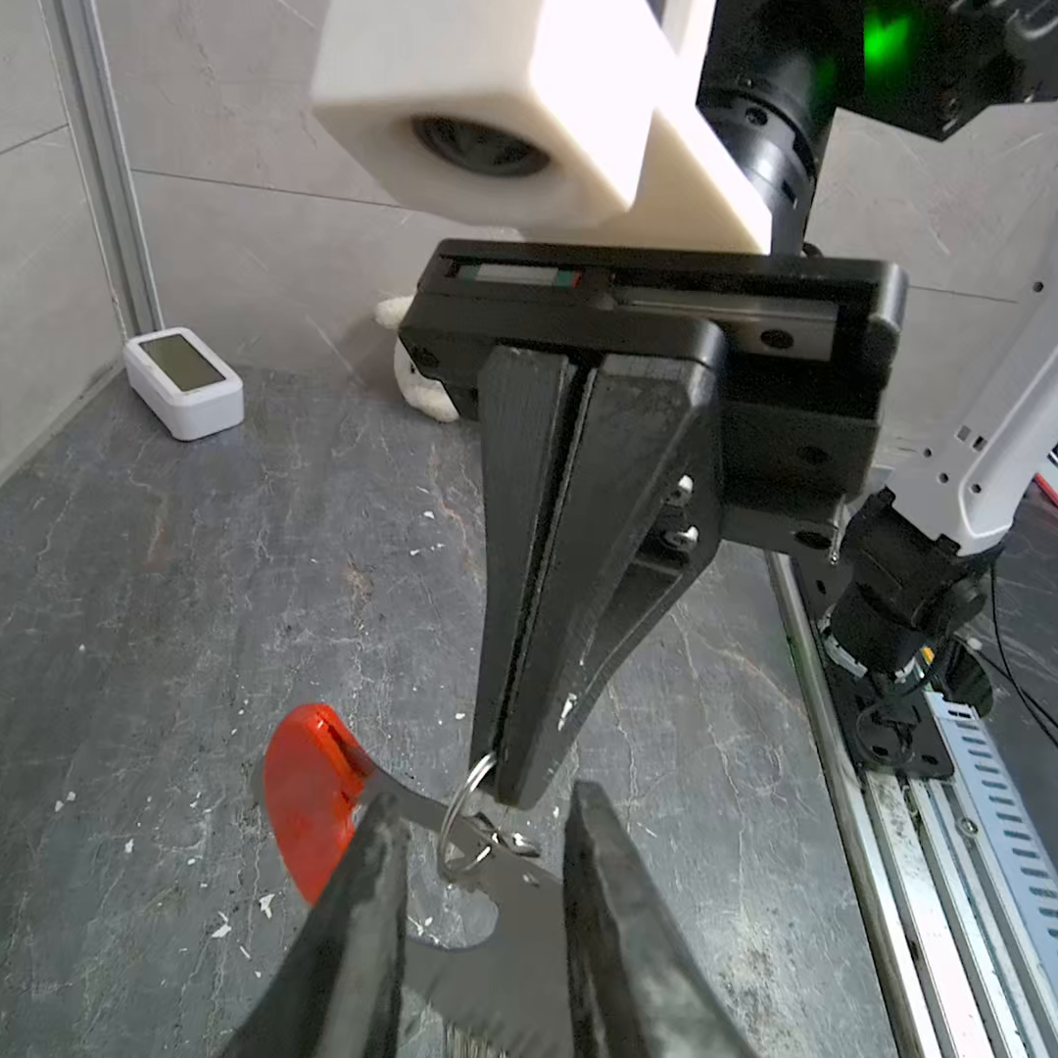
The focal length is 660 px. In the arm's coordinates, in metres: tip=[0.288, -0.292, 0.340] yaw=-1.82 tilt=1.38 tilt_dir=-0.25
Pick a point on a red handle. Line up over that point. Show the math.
Red handle: at (321, 769)
Where the gripper would land: below the picture
Offset right in the picture: about -0.033 m
Offset up in the picture: about 0.032 m
Picture right, in the arm's axes = (cos(yaw), sin(yaw)) = (cos(-1.82), sin(-1.82)) = (-0.247, -0.969)
Picture up, in the arm's axes = (-sin(yaw), cos(yaw)) = (0.969, -0.247)
Move = offset right * picture right + offset up * picture up = -0.033 * (-0.247, -0.969) + 0.032 * (0.969, -0.247) = (0.039, 0.024) m
Target = tip + move = (0.288, -0.292) + (0.039, 0.024) = (0.327, -0.268) m
Distance to move = sqrt(0.039^2 + 0.024^2) = 0.046 m
Lined up already (within 0.02 m)? 0.046 >= 0.02, so no
